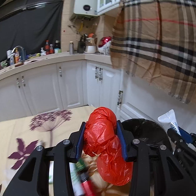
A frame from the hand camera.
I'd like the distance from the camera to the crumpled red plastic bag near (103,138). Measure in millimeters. Seen from the camera, the crumpled red plastic bag near (103,138) lies at a depth of 84mm.
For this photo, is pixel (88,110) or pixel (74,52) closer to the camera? Between pixel (88,110) and pixel (74,52), the one that comes first in depth is pixel (88,110).
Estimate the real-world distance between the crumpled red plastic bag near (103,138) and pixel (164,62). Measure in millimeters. Taking depth into account, the crumpled red plastic bag near (103,138) and pixel (164,62) are 379mm apart.
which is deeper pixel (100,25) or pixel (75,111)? Checking pixel (100,25) against pixel (75,111), the farther from the camera turns out to be pixel (100,25).
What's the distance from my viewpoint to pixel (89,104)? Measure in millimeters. The image puts pixel (89,104) at a depth of 1273mm.
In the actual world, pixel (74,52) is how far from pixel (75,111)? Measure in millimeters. Measured in 3D, the distance from pixel (74,52) to pixel (75,111) is 1349mm.
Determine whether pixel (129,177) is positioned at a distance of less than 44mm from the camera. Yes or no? no
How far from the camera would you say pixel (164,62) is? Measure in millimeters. The depth of pixel (164,62) is 285mm.
